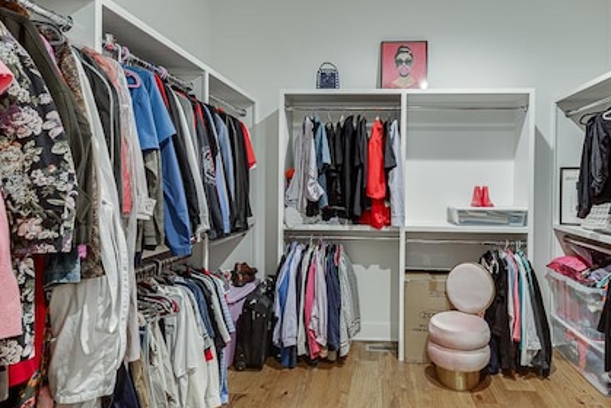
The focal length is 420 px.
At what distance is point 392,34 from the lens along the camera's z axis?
3.15 meters

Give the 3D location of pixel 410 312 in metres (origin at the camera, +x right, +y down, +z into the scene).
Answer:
(0.74, 0.75, 2.87)

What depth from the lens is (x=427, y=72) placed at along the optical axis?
3.12 metres

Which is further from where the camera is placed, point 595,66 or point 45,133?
point 595,66

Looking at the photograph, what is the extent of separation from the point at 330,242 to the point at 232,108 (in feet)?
4.18

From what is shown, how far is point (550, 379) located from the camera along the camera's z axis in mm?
2570

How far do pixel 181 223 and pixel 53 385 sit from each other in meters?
0.69

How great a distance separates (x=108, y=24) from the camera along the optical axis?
1.63 metres

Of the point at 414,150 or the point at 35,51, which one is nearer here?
the point at 35,51

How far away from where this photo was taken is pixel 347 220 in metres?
2.99

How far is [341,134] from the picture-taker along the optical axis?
2891mm

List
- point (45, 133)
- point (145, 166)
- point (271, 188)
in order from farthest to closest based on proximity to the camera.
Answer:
point (271, 188) → point (145, 166) → point (45, 133)

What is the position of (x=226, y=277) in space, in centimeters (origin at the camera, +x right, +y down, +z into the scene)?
(-54, 51, 304)

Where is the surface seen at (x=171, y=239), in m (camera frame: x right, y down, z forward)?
(-0.53, 0.14, 1.77)

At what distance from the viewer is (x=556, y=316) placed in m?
2.91

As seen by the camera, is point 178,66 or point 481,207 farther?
point 481,207

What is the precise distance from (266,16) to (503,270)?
2630 mm

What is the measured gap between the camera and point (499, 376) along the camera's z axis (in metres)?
2.64

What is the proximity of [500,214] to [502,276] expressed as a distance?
426 mm

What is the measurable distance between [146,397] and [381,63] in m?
2.63

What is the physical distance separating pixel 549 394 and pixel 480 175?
60.3 inches

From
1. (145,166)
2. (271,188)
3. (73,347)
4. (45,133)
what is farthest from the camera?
(271,188)

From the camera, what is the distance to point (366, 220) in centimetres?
296
